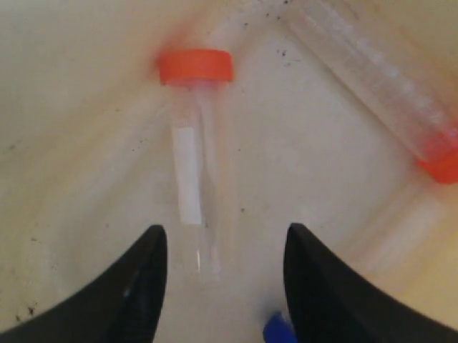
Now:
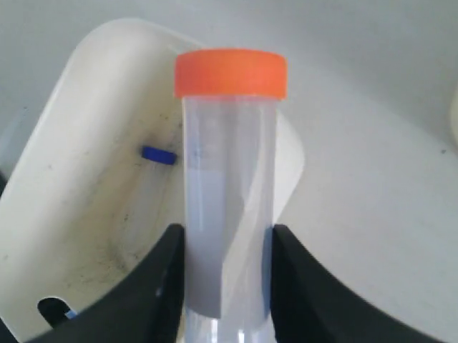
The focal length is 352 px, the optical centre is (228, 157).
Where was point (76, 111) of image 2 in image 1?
out of view
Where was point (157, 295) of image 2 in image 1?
on the gripper
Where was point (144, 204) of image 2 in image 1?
out of view
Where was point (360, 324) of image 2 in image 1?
on the gripper
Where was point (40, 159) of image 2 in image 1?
out of view
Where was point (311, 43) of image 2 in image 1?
out of view
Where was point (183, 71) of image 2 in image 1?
moved
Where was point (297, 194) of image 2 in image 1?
out of view
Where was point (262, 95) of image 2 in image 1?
moved
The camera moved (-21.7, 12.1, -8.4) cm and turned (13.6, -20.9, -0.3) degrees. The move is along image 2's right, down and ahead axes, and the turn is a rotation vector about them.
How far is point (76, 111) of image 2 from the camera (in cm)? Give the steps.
Same point in image 1: out of view, so can't triangulate
Depth ≈ 28.9 cm
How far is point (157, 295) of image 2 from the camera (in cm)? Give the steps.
Same point in image 1: it moves with the camera, so can't triangulate
Depth ≈ 7.3 cm
